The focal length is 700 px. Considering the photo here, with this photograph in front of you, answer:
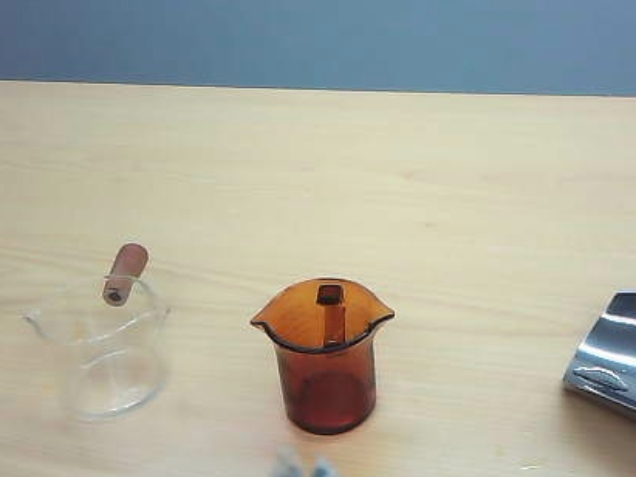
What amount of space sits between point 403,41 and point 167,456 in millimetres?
508

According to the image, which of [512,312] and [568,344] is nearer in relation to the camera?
[568,344]

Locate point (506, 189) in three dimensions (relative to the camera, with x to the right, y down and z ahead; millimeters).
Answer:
(154, -40, 562)

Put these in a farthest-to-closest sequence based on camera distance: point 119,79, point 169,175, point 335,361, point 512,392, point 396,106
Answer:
point 119,79 → point 396,106 → point 169,175 → point 512,392 → point 335,361

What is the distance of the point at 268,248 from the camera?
1.717 feet

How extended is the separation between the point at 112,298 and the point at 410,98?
42.2 centimetres

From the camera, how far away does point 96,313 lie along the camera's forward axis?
0.478m

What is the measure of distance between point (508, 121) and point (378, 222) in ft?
0.710

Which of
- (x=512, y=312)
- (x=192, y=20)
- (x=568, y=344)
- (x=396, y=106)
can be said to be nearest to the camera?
(x=568, y=344)

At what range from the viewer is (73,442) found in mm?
387

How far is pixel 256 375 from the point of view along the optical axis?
1.358 ft

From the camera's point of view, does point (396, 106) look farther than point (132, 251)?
Yes

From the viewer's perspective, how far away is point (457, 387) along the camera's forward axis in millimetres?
388

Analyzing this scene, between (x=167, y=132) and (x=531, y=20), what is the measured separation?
1.255ft

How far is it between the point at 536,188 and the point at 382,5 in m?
0.277

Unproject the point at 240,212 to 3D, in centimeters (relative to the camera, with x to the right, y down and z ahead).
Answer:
(-6.2, -2.1, 57.1)

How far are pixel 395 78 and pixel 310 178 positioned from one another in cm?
21.3

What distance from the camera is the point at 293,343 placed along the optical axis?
36.6 centimetres

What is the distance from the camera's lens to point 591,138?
625mm

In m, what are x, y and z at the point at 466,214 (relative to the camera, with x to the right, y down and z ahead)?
(0.115, -0.018, 0.536)

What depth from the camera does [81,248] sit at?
0.548 m

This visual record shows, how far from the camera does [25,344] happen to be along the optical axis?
460 millimetres

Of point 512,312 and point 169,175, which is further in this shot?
point 169,175
